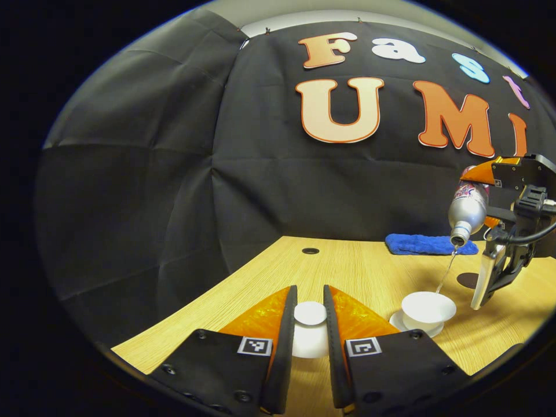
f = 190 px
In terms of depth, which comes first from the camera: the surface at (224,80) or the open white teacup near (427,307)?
open white teacup near (427,307)

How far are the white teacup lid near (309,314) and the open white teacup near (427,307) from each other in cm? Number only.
20.2

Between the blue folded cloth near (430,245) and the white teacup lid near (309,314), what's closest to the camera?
white teacup lid

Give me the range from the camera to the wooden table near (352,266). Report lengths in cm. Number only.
45.2

